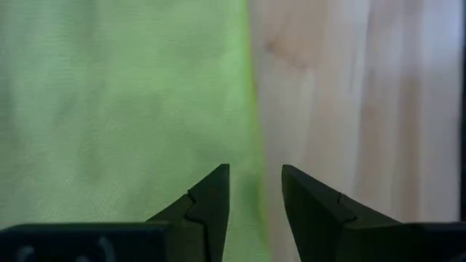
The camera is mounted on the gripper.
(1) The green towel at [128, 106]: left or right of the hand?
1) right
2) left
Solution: 2)
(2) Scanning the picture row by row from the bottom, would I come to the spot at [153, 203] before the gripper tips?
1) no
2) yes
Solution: 2)
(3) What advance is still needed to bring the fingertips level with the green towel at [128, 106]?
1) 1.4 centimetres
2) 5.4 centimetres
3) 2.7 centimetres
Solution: 1)
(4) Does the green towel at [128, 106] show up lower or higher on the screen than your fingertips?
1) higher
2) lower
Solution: 1)
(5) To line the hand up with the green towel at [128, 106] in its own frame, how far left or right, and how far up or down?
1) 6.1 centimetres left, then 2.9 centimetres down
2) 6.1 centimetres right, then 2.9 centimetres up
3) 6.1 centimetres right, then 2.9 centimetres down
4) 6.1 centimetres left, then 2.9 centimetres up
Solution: 4)
